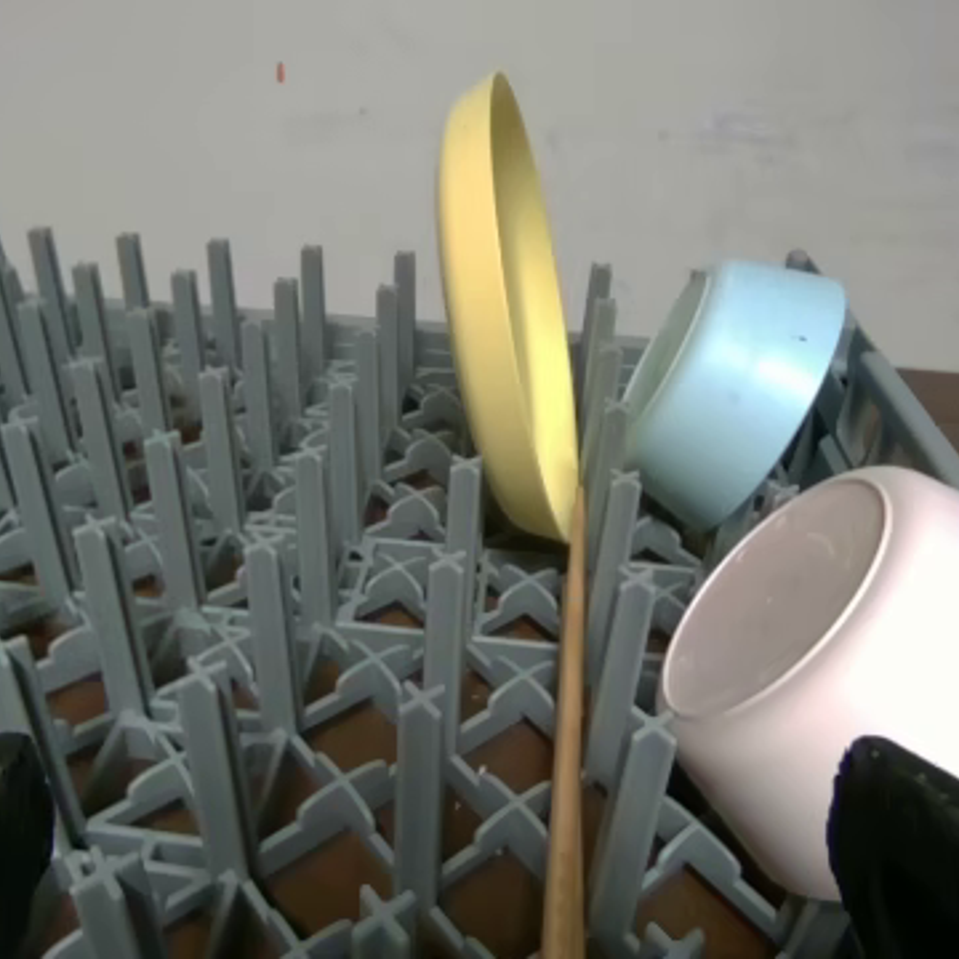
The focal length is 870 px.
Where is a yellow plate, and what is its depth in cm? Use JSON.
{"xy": [491, 214], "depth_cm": 27.3}
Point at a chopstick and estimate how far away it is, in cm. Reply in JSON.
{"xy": [568, 808], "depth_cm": 24.1}
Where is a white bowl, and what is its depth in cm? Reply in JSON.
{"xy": [899, 616], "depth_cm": 19.5}
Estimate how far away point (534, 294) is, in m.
0.412
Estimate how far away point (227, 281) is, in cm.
48.8
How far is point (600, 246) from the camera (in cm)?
57.2
